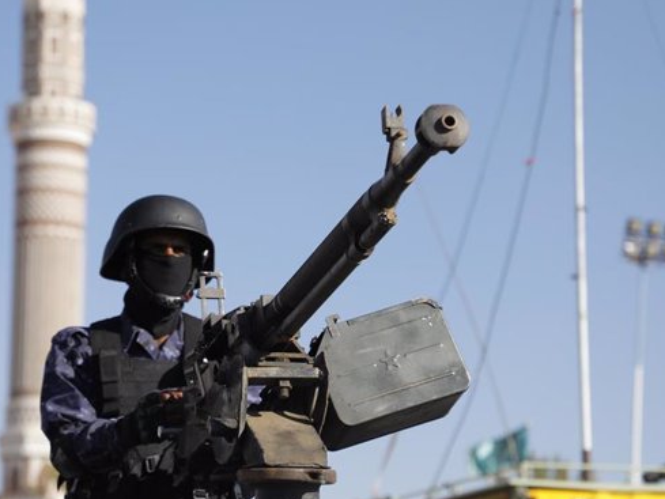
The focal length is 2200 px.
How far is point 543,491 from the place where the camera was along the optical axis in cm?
1786

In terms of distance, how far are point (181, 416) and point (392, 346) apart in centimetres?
63

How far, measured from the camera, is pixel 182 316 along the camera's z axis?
674cm

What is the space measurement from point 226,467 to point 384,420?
1.99 ft

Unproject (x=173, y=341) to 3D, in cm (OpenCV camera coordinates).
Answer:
(-49, 28, 670)

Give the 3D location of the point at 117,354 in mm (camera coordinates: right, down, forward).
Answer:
(-626, 305, 6401)

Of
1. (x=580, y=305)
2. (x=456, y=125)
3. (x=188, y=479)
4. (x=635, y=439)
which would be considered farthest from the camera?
(x=635, y=439)

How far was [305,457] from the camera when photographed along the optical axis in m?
5.28

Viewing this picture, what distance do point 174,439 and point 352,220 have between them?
3.33 ft

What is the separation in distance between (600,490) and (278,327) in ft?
41.0

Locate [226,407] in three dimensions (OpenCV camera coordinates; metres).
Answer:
(-0.26, 0.38, 5.35)

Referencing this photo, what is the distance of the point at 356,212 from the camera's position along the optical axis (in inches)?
206

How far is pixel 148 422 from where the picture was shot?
5.71 metres

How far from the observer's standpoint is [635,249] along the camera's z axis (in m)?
44.2

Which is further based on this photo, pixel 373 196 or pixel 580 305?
pixel 580 305

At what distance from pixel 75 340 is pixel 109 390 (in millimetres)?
247

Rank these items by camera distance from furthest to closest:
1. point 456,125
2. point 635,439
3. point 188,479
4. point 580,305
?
1. point 635,439
2. point 580,305
3. point 188,479
4. point 456,125

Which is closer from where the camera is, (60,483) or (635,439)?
(60,483)

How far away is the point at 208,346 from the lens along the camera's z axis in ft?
19.1

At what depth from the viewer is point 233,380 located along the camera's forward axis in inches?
212

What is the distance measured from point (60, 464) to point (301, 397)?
99 cm

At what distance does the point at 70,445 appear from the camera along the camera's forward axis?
6.07 meters

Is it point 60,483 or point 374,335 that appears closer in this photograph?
point 374,335
